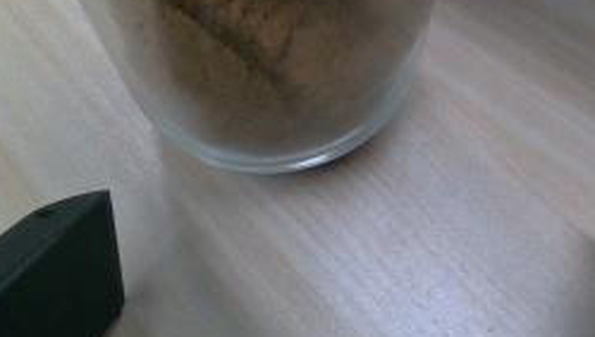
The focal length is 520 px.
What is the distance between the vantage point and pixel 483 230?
12.7cm

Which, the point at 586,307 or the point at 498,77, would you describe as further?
the point at 498,77

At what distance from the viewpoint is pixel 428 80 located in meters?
0.149

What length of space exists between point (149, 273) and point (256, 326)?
29 millimetres

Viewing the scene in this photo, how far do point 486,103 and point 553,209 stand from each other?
0.035 m

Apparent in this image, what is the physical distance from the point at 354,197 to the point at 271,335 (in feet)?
0.131

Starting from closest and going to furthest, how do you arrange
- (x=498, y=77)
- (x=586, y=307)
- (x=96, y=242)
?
(x=96, y=242), (x=586, y=307), (x=498, y=77)

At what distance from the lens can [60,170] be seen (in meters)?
0.140

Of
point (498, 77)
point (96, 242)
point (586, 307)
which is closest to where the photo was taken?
point (96, 242)

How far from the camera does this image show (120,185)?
0.452 ft

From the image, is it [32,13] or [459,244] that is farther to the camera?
[32,13]

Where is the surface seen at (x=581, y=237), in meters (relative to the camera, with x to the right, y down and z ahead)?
(0.071, 0.017, 0.125)

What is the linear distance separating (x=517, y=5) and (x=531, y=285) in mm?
91

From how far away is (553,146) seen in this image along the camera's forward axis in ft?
0.451

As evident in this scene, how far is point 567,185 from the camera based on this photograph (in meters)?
0.132

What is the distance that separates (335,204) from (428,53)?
5.7cm

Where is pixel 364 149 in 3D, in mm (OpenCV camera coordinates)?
(18, -5, 140)

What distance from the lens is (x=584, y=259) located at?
0.122 metres

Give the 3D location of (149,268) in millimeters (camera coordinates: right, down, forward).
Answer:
(-35, 24, 126)

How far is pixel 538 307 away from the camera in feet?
0.386

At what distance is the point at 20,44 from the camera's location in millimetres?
162

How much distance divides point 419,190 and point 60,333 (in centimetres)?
8.9

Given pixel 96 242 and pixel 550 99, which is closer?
pixel 96 242
